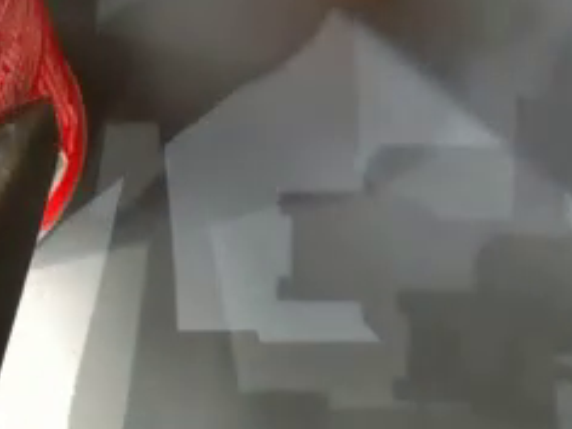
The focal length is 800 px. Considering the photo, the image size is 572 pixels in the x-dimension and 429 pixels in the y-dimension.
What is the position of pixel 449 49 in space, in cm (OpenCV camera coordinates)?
(4.1, -4.1, 19.1)

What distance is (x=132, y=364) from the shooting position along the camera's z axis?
16.5 centimetres

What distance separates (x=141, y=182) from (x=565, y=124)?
10.3 centimetres

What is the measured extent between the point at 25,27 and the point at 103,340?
0.076 metres

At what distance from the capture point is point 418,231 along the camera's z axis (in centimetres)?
17.9

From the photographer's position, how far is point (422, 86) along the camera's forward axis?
0.188 m

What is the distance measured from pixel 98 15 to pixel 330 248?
7.7 centimetres

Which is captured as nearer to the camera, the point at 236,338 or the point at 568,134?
the point at 236,338

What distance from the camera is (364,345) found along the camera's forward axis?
0.171 meters

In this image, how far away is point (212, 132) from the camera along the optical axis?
0.179 metres

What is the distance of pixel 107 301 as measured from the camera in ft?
0.551

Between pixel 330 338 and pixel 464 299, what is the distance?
0.032m

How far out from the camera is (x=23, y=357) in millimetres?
165

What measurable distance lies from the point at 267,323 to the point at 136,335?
0.090 ft

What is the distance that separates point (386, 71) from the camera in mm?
188

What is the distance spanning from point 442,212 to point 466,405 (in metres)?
0.043

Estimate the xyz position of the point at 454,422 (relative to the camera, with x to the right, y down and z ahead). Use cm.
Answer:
(3.6, 4.4, 16.9)

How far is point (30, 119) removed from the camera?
112 millimetres

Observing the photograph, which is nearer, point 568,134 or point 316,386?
point 316,386

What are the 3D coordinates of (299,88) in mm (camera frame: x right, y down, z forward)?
(4, -30, 184)
